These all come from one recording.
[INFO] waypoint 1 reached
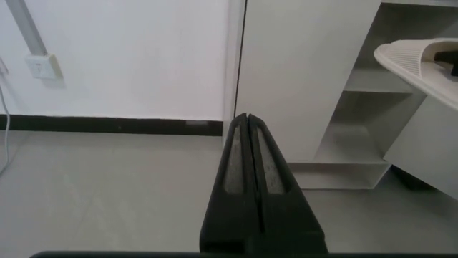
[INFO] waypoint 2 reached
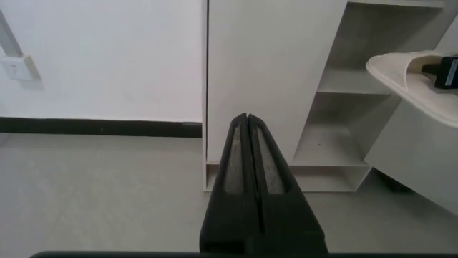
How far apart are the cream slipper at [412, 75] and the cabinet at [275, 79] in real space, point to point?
approx. 6.8 in
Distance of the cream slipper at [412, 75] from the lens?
approx. 10.7 in
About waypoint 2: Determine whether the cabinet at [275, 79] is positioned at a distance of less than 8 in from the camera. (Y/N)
N
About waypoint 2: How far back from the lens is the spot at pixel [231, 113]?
approx. 16.1 in
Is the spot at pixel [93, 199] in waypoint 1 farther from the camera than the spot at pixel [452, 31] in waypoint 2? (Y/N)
Y
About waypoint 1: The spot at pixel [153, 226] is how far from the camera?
approx. 19.6 in
